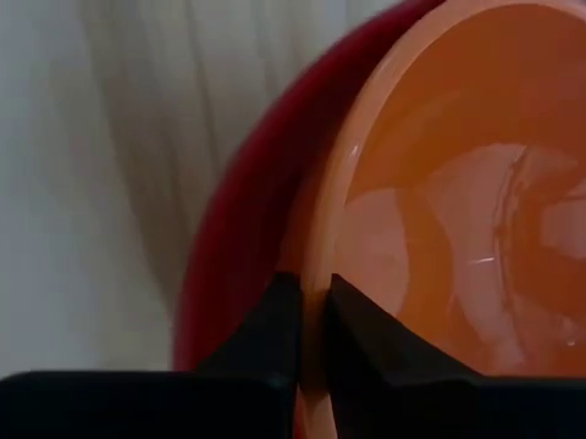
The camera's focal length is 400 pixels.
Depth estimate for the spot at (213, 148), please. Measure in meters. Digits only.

0.215

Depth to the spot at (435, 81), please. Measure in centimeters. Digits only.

16.2

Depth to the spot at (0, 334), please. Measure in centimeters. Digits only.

19.1

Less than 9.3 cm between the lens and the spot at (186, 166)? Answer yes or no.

no

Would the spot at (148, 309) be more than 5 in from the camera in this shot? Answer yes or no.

yes

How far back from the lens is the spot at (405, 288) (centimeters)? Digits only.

19.5

